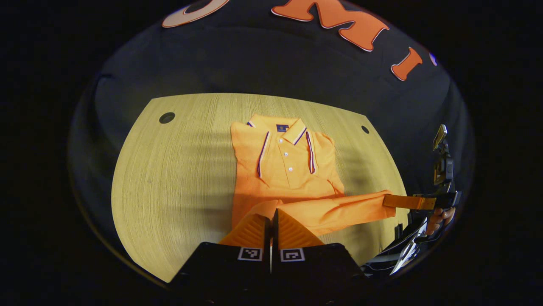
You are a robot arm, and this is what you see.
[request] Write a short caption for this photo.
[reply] Orange polo shirt on a wooden table
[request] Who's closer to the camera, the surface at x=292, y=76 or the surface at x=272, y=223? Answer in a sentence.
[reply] Of the surface at x=272, y=223 and the surface at x=292, y=76, the one nearer the lens is the surface at x=272, y=223.
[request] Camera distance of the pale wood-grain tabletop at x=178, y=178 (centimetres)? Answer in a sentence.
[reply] Along the camera's viewing axis, the pale wood-grain tabletop at x=178, y=178 is 25.1 centimetres out.
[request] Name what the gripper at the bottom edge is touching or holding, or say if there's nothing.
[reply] Seemingly the orange shirt's lower edge
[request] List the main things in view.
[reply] Orange shirt, wood-grain table, gripper fingers, orange letters, dark backdrop
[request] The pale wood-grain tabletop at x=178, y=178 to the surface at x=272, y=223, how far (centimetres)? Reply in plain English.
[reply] Straight-line distance, the pale wood-grain tabletop at x=178, y=178 to the surface at x=272, y=223: 25.1 centimetres.
